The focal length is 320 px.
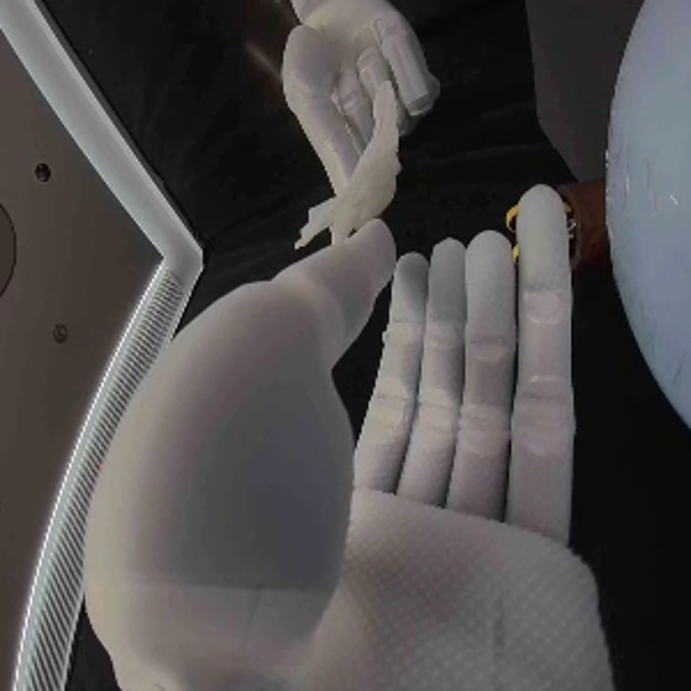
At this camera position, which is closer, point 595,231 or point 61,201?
point 595,231

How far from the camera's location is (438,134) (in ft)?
3.579

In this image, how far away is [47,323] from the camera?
86.6 centimetres

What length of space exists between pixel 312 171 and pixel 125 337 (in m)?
1.026

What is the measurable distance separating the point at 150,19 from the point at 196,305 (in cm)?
108.0

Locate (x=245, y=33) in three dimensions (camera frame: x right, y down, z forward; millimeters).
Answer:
(-347, -899, 868)

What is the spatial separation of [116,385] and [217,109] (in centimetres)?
105.0

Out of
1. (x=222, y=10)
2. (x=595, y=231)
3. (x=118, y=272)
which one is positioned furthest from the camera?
(x=118, y=272)

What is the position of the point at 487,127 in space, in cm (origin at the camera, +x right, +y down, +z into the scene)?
(52.9, -63.8, 98.3)

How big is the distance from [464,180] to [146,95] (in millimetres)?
1359

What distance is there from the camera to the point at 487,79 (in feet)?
2.935

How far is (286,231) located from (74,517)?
1.338m

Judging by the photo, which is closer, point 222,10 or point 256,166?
point 222,10

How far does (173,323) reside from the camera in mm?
1432

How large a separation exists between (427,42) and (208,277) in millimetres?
1323

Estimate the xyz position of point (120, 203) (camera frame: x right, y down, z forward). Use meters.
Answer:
(-1.046, -0.534, 1.171)

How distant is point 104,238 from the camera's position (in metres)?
1.101

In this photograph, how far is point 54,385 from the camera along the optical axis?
2.893ft

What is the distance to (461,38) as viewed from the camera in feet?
2.685

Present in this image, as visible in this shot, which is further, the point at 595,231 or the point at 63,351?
the point at 63,351

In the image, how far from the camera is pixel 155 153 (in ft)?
4.112

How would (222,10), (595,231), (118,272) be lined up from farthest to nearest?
(118,272), (222,10), (595,231)

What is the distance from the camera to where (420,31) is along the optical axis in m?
0.829
